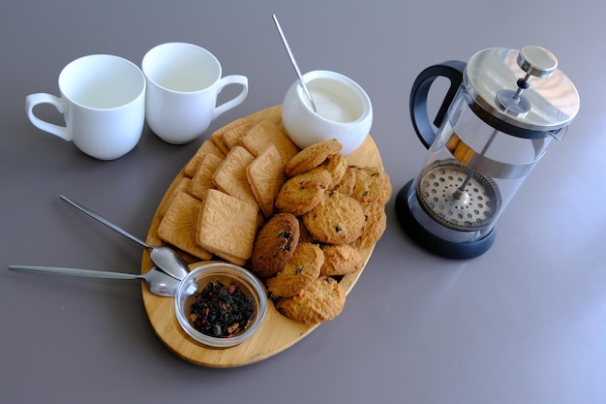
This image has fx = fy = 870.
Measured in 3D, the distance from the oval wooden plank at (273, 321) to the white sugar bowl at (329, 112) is 22.3 centimeters.
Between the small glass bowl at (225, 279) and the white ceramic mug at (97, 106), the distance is 21.8 centimeters.
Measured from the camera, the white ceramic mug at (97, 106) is 81.9 centimeters away.
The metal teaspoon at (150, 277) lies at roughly 71.9 centimeters from the camera.
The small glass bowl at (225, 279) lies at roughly 73.5 centimeters from the camera.
